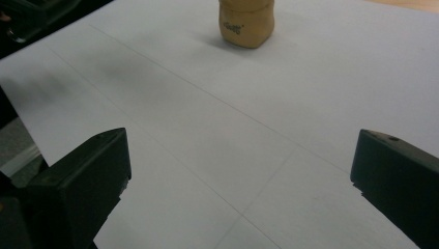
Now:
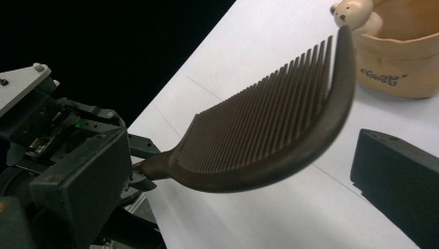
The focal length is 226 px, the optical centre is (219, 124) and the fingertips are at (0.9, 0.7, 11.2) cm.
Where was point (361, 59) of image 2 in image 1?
[223, 13]
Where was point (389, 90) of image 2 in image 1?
[237, 39]
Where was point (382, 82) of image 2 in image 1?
[233, 32]
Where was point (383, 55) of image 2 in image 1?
[233, 8]
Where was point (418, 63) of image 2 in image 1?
[248, 16]
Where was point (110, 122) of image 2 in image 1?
out of view
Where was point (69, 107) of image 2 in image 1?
out of view
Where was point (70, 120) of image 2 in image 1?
out of view
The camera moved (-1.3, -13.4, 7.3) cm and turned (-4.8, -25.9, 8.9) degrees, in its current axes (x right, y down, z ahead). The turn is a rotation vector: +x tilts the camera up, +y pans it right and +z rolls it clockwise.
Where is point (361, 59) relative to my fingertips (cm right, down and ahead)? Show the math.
Same point in image 1: (223, 13)
Lens distortion: small
Without the rotation = (223, 13) rotated by (4.8, 25.9, -8.9) degrees = (313, -33)
Disparity in y = -33 - 59 = -92 px
Pixels from centre = -33 - 124 = -157 px
Depth = (focal length * move down - pixels from centre * move ahead) / disparity = (226 * (-13.4) - (-157) * 7.3) / (-92) = (-3028.4 - (-1146.1)) / (-92) = -1882.3 / (-92) = 20.5 cm
Right of the camera: about 13.1 cm
Down from the camera: about -5.9 cm
From the fingertips = (right, down, depth) - fingertips = (13.1, -5.9, 20.5) - (0.9, 0.7, 11.2) = (12.2, -6.6, 9.3) cm
If I closed now, would that point be between the fingertips? no
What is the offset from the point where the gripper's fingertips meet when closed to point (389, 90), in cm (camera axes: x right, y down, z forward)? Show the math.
Same point in image 1: (237, 39)
Lens distortion: small
Without the rotation = (237, 39) rotated by (4.8, 25.9, -8.9) degrees = (336, -9)
Disparity in y = -9 - 90 = -99 px
Pixels from centre = -9 - 124 = -133 px
Depth = (focal length * move down - pixels from centre * move ahead) / disparity = (226 * (-13.4) - (-133) * 7.3) / (-99) = (-3028.4 - (-970.9)) / (-99) = -2057.5 / (-99) = 20.8 cm
Right of the camera: about 15.9 cm
Down from the camera: about -3.1 cm
From the fingertips = (right, down, depth) - fingertips = (15.9, -3.1, 20.8) - (0.9, 0.7, 11.2) = (15.0, -3.8, 9.6) cm
If I closed now, would that point be between the fingertips? no
